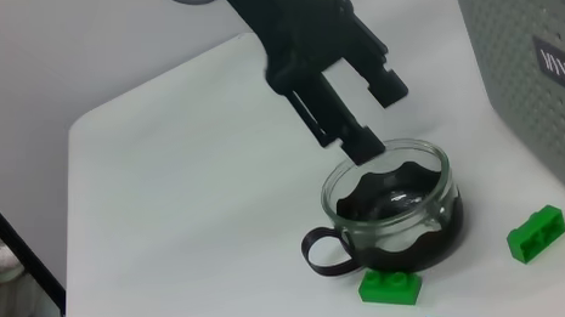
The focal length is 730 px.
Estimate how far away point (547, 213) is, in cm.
39.6
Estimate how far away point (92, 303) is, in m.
0.533
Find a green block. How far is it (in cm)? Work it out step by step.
Position in the image: (527, 241)
Opposite edges: (511, 253), (562, 214)
Apparent size = sqrt((562 - 511)**2 + (253 - 214)**2) = 64 px
Actual size ~ 3.4 cm
Depth = focal length * actual size / apparent size = 730 * 3.4 / 64 = 38.8 cm
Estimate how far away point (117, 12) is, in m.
0.758
